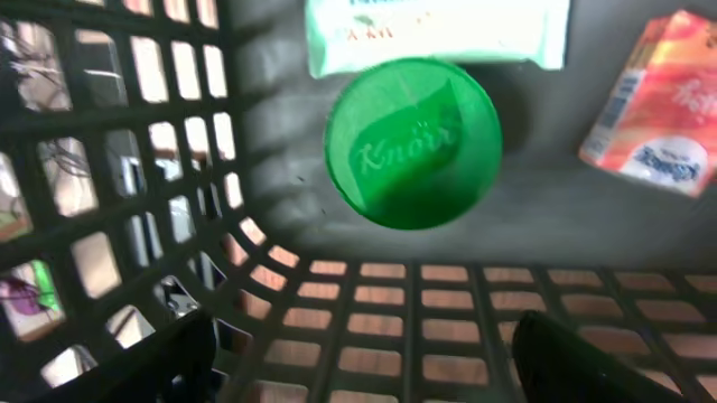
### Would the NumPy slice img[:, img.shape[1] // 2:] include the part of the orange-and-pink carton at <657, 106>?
yes

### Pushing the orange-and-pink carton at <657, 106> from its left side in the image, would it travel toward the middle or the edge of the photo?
the edge

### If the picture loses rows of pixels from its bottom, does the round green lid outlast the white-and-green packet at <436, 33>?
no

